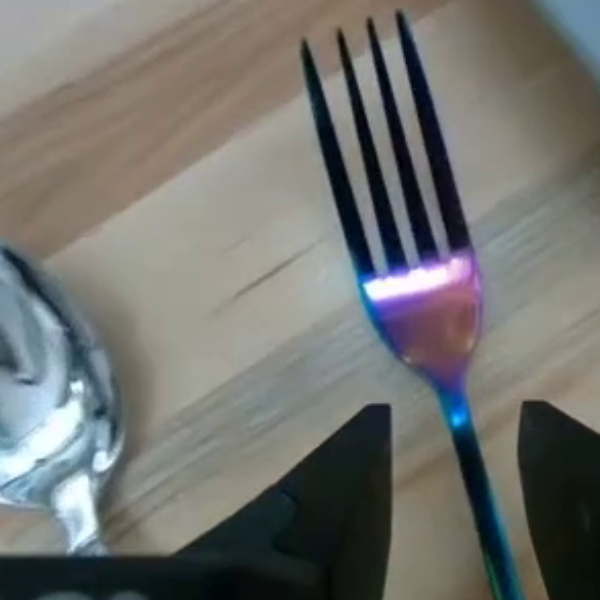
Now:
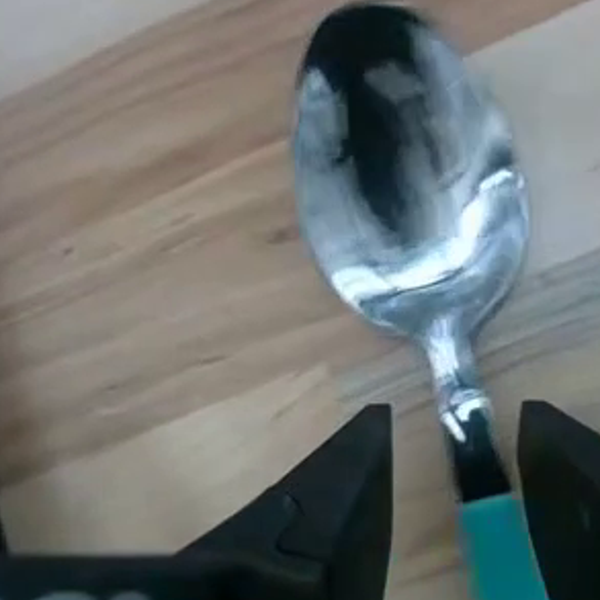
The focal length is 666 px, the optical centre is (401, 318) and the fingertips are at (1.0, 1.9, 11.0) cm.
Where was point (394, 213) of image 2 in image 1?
[0, 406]
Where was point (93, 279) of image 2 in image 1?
out of view
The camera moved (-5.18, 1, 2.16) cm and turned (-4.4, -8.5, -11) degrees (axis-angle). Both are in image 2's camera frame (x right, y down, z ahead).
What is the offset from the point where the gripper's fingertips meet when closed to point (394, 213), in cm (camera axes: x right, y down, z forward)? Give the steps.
In image 1: (0, 406)
Lens distortion: small
Corrected for the turn = (0, 406) rotated by (4.4, 8.5, 11) degrees = (121, 287)
Disparity in x = 121 - 394 = -273 px
Pixels from centre = 121 - 401 = -280 px
Depth = (focal length × move right - pixels from centre × move ahead) / disparity = (666 × (-5.18) - (-280) × 2.16) / (-273) = (-3449.88 - (-604.8)) / (-273) = -2845.08 / (-273) = 10.4 cm
Right of the camera = (x - centre x) × depth / focal length = (394 - 401) × 10.4 / 666 = -0.1 cm
Down from the camera = (y - centre y) × depth / focal length = (213 - 318) × 10.4 / 666 = -1.6 cm
Offset = (right, down, depth) - fingertips = (-0.1, -1.6, 10.4) - (1.0, 1.9, 11.0) = (-1.1, -3.5, -0.6) cm
Would closing now pinch that exact spot? no
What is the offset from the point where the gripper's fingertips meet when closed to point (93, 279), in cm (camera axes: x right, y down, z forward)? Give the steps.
In image 1: out of view, so can't triangulate
Depth by eye ≈ 13.5 cm
Right of the camera = (x - centre x) × depth / focal length = (93 - 401) × 13.5 / 666 = -6.2 cm
Down from the camera = (y - centre y) × depth / focal length = (279 - 318) × 13.5 / 666 = -0.8 cm
Offset = (right, down, depth) - fingertips = (-6.2, -0.8, 13.5) - (1.0, 1.9, 11.0) = (-7.2, -2.7, 2.5) cm
Would closing now pinch that exact spot? no
